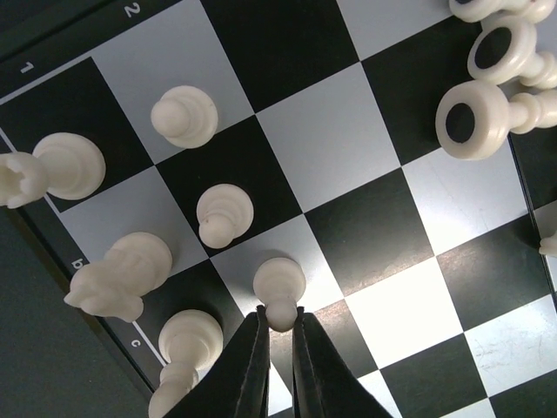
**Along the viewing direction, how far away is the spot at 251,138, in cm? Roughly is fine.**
9 cm.

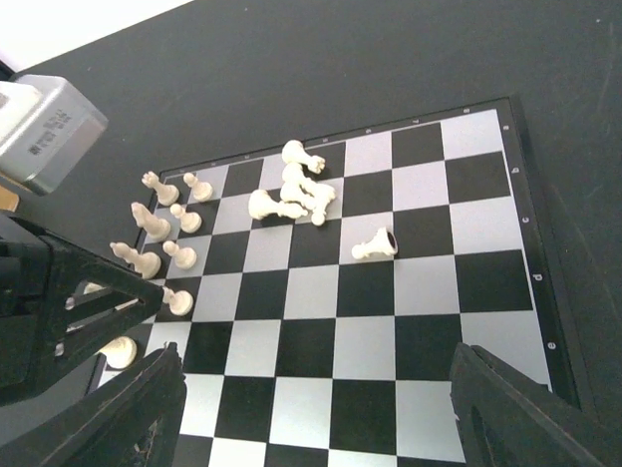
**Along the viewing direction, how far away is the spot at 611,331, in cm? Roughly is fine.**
17 cm.

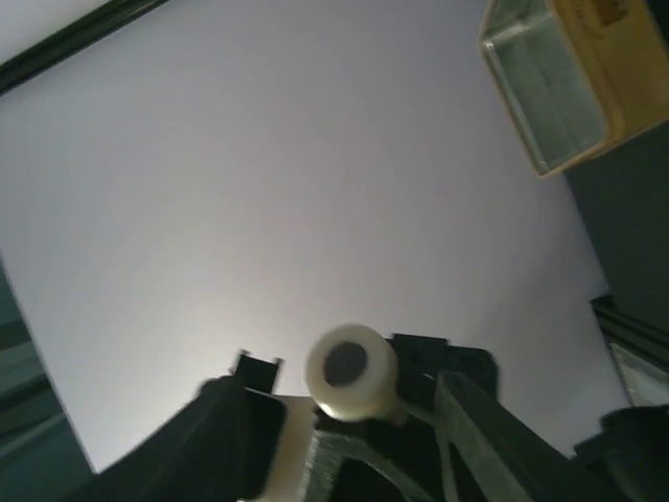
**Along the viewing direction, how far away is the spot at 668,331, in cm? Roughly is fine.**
45 cm.

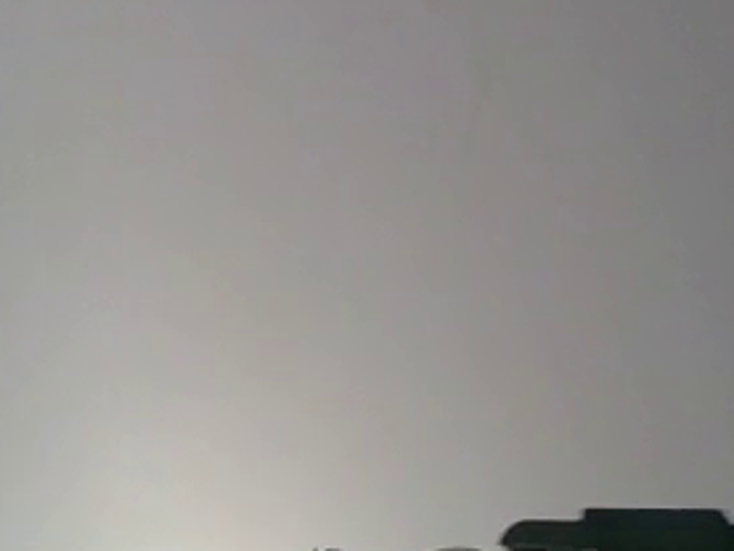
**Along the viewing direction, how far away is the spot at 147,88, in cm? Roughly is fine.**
71 cm.

